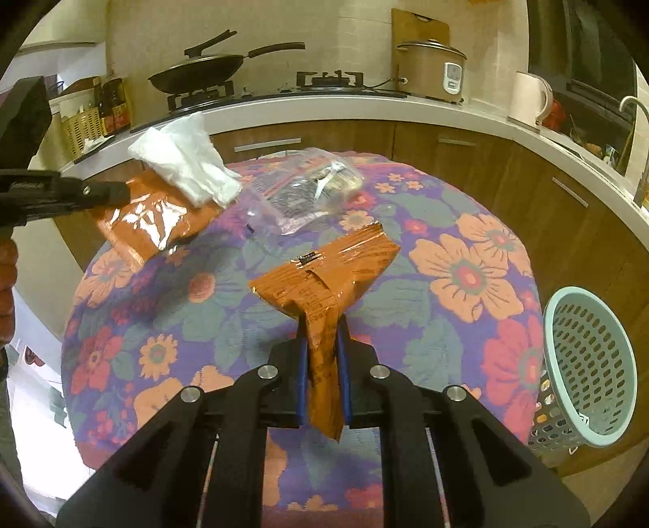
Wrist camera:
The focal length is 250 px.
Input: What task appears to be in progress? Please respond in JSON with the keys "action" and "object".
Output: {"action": "picking up or moving with a gripper", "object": "crumpled wrapper"}
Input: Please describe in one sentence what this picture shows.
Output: In a kitchen with a curved counter, a black two-fingered gripper holds an item over a table spread with a colourful patterned cover, with other packaging lying nearby.
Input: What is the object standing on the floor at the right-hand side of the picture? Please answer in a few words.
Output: A light blue perforated plastic basket
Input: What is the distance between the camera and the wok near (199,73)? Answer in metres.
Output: 0.489 metres
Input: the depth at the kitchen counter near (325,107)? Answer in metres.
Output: 0.453 metres
